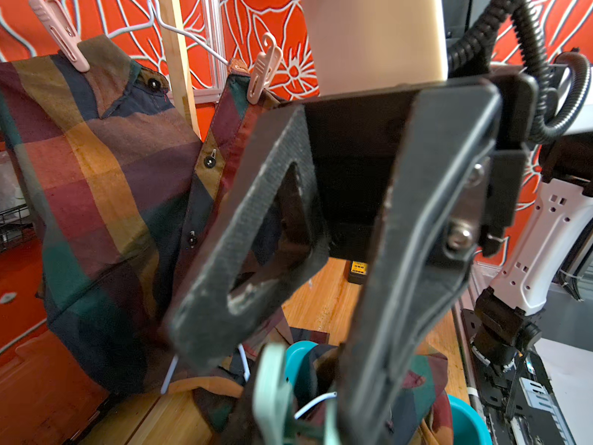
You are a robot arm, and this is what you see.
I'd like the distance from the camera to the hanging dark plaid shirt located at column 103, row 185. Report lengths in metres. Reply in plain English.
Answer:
In camera coordinates, the hanging dark plaid shirt located at column 103, row 185 has a depth of 0.277 metres.
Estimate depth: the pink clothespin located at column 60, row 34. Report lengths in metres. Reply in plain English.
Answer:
The distance from the camera to the pink clothespin located at column 60, row 34 is 0.250 metres.
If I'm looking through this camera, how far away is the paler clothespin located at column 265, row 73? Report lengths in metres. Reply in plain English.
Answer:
The depth of the paler clothespin located at column 265, row 73 is 0.244 metres.
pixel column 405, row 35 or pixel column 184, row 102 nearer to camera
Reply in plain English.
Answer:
Weighing pixel column 405, row 35 against pixel column 184, row 102 for camera distance, the nearer is pixel column 405, row 35.
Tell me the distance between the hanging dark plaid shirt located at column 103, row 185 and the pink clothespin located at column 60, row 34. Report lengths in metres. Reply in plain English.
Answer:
From the hanging dark plaid shirt located at column 103, row 185 to the pink clothespin located at column 60, row 34 it is 0.139 metres.
